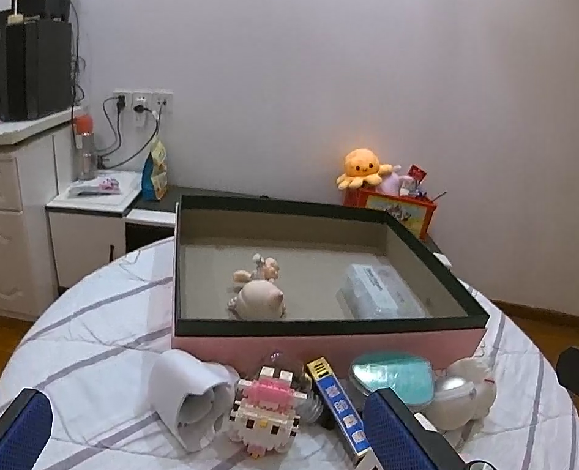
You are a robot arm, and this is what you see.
- Give a pixel on the blue strip box, and its distance along the optical axis in inches.
- (338, 409), 9 in
- Distance from camera to the pink block toy at (265, 421): does it exceed 3.4 in? Reply YES or NO.
- YES
- Estimate the camera's range to the point at (458, 142). Roughly is fine.
- about 60 in
